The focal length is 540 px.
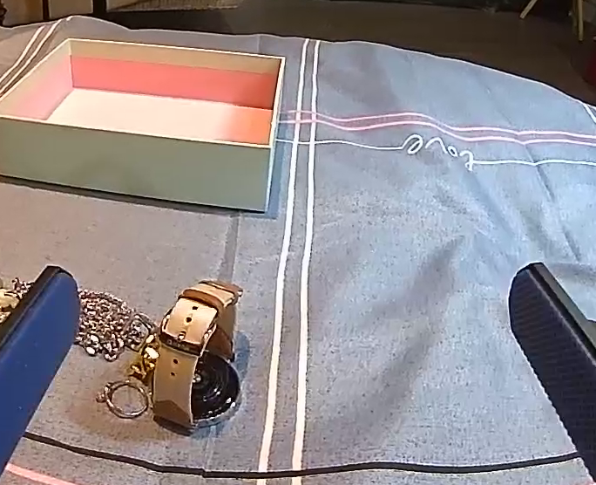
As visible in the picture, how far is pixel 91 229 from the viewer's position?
0.317 metres

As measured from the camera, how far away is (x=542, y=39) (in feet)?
7.709

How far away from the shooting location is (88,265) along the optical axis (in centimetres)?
29.2

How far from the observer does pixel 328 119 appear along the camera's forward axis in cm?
45.7

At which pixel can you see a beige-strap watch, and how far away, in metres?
(197, 351), 0.200 metres

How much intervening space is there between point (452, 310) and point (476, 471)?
102 mm

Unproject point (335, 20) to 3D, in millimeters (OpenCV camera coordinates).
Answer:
(172, -972, 2221)

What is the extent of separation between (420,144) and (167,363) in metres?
0.298

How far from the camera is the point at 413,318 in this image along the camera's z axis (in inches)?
11.18

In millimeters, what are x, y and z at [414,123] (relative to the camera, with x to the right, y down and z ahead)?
(101, -101, 450)

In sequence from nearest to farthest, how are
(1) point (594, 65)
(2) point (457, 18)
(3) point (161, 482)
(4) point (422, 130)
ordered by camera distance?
1. (3) point (161, 482)
2. (4) point (422, 130)
3. (1) point (594, 65)
4. (2) point (457, 18)

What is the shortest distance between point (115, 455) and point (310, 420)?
0.084 m

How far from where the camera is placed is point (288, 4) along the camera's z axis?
2.329m

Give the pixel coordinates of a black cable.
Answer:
[336, 468]

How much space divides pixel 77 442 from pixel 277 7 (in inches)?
93.78

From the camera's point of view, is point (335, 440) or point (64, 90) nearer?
point (335, 440)

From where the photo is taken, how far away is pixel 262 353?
0.860 feet

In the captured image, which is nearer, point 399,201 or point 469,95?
point 399,201

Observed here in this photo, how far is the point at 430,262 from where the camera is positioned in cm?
32.3

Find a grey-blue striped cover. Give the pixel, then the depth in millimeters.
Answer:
(466,249), 336 millimeters
